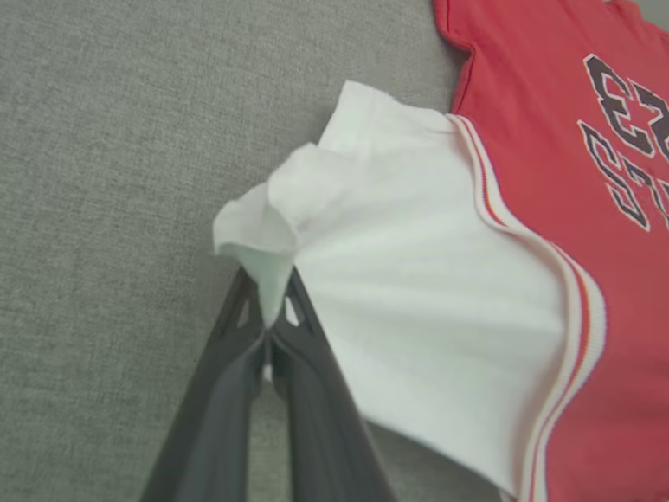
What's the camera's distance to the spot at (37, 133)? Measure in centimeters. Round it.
12 centimeters.
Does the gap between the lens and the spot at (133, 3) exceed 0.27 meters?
Nope.
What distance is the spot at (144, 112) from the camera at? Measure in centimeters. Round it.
14 centimeters.
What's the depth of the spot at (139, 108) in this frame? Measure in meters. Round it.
0.14 meters.
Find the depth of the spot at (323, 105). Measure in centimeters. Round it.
18 centimeters.
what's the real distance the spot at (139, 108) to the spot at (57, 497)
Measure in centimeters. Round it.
12 centimeters.
